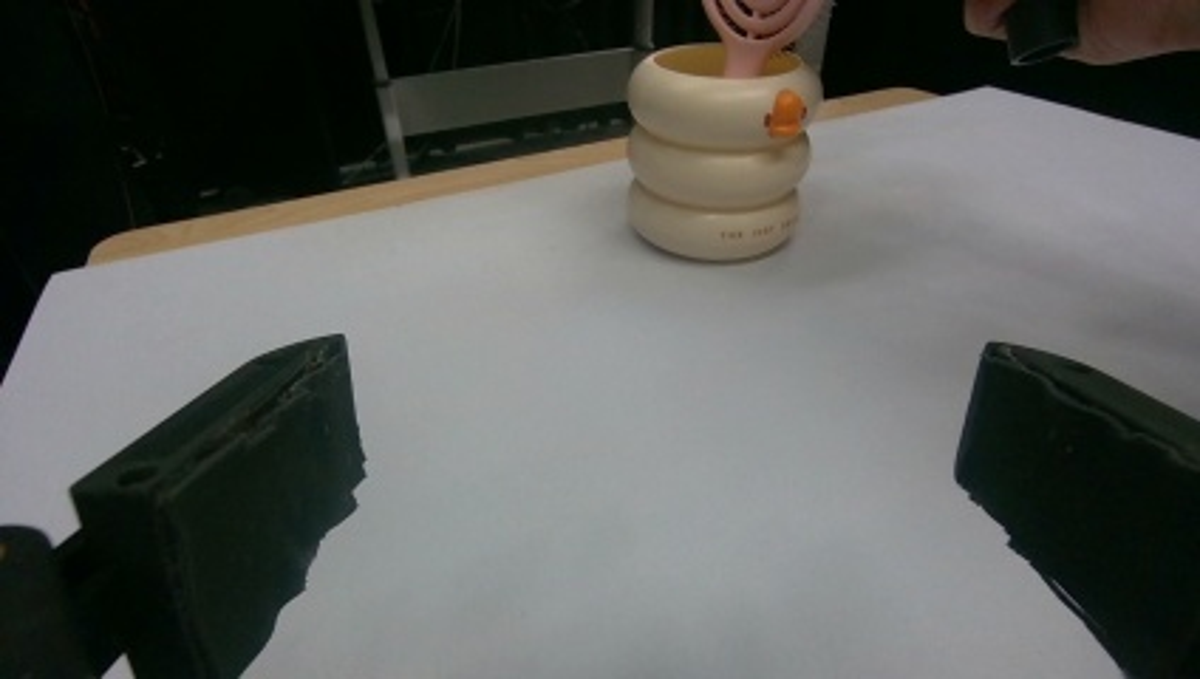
Could you estimate the x, y, z coordinates of the small orange duck-like knob relative to the camera? I'd like them in meters, and the axes are x right, y down, z forward.
(0.091, -0.111, 0.298)
